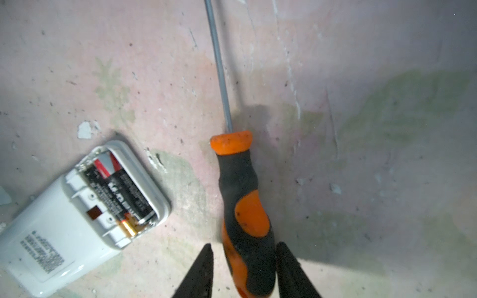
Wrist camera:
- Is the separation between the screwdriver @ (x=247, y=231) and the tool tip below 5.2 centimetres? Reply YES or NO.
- YES
